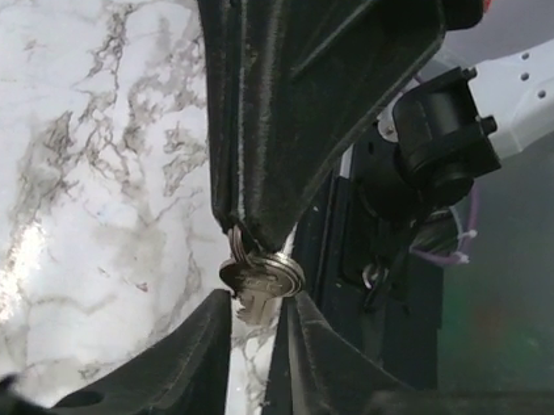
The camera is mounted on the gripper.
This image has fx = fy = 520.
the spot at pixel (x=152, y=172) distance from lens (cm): 41.8
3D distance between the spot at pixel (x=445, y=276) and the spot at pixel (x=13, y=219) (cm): 38.6
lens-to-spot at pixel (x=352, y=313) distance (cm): 43.9
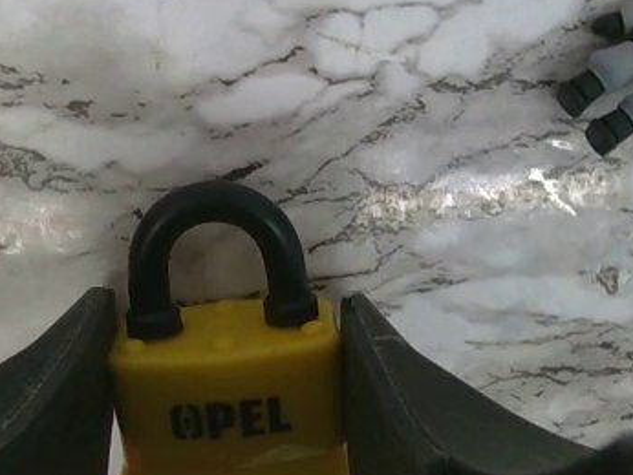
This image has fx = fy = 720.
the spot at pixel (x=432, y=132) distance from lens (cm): 14.5
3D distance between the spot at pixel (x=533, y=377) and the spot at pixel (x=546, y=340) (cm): 1.0
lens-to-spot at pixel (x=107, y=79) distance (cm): 13.3
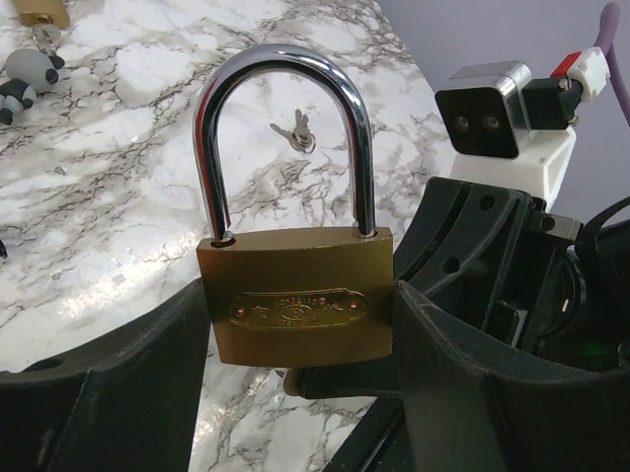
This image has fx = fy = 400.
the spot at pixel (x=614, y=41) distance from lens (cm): 46.0
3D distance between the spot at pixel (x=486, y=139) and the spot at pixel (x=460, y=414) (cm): 15.8
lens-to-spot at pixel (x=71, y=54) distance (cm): 28.7
